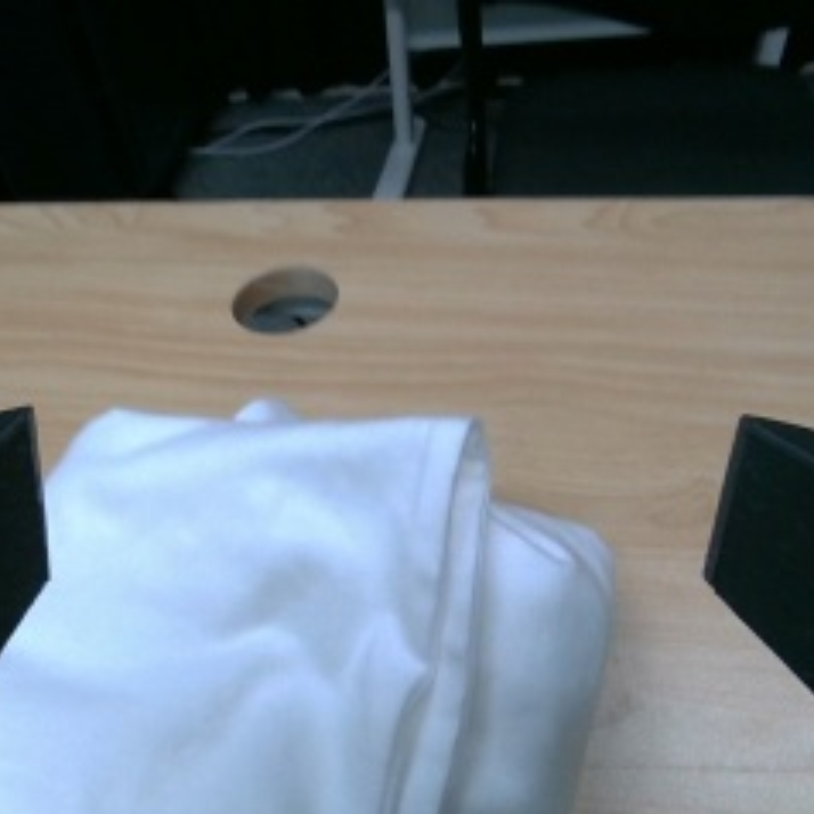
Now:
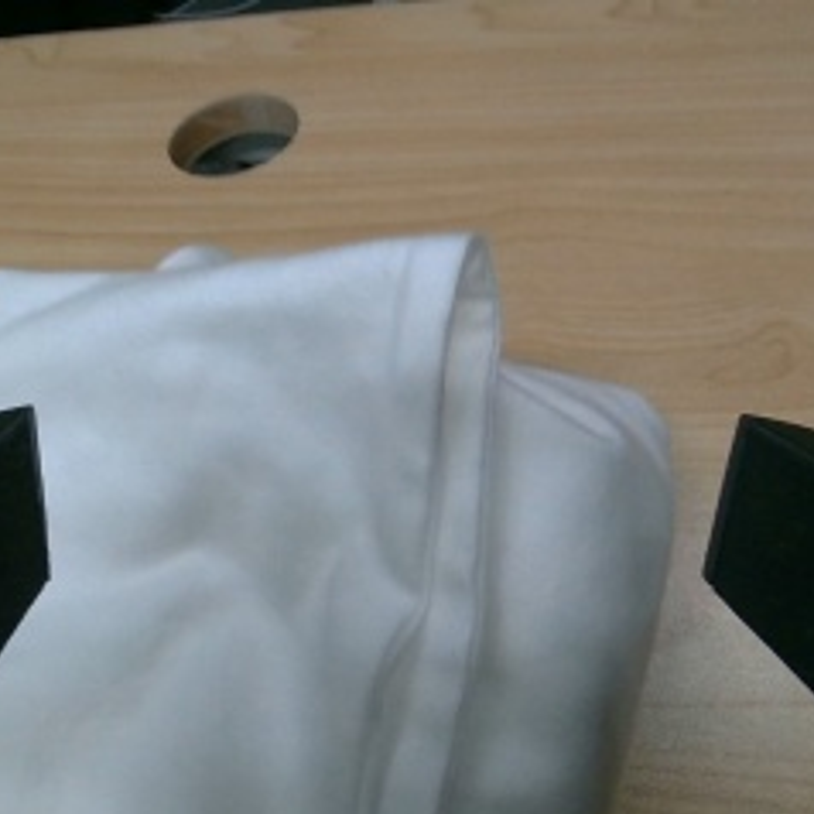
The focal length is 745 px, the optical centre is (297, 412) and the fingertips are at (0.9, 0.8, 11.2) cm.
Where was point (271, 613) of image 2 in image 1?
[321, 676]
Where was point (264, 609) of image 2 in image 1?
[316, 672]
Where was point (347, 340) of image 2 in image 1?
[383, 484]
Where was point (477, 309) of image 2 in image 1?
[475, 467]
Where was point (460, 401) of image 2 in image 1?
[461, 531]
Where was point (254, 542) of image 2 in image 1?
[312, 622]
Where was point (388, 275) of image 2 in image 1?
[415, 441]
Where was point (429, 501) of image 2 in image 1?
[438, 599]
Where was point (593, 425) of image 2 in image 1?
[554, 552]
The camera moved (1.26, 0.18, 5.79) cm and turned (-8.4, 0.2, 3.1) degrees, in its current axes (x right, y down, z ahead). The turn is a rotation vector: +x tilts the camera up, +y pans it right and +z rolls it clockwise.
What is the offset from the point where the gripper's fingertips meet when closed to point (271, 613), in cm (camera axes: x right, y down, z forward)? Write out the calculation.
In image 1: (321, 676)
Lens distortion: small
Without the rotation = (321, 676) rotated by (8.4, -0.2, -3.1) degrees = (328, 557)
Disparity in x = 328 - 271 = 57 px
Pixels from centre = 328 - 297 = 31 px
Depth = (focal length * move right - pixels from centre * move ahead) / disparity = (745 * 1.26 - 31 * 5.79) / 57 = (938.7 - 179.49) / 57 = 759.21 / 57 = 13.3 cm
Right of the camera = (x - centre x) * depth / focal length = (271 - 297) * 13.3 / 745 = -0.5 cm
Down from the camera = (y - centre y) * depth / focal length = (613 - 412) * 13.3 / 745 = 3.6 cm
Offset = (right, down, depth) - fingertips = (-0.5, 3.6, 13.3) - (0.9, 0.8, 11.2) = (-1.4, 2.8, 2.1) cm
Between the fingers? no
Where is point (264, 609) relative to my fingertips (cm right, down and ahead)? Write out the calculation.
In image 1: (316, 672)
Lens distortion: small
Without the rotation = (316, 672) rotated by (8.4, -0.2, -3.1) degrees = (323, 553)
Disparity in x = 323 - 264 = 59 px
Pixels from centre = 323 - 297 = 26 px
Depth = (focal length * move right - pixels from centre * move ahead) / disparity = (745 * 1.26 - 26 * 5.79) / 59 = (938.7 - 150.54) / 59 = 788.16 / 59 = 13.4 cm
Right of the camera = (x - centre x) * depth / focal length = (264 - 297) * 13.4 / 745 = -0.6 cm
Down from the camera = (y - centre y) * depth / focal length = (609 - 412) * 13.4 / 745 = 3.5 cm
Offset = (right, down, depth) - fingertips = (-0.6, 3.5, 13.4) - (0.9, 0.8, 11.2) = (-1.5, 2.7, 2.2) cm
Between the fingers? no
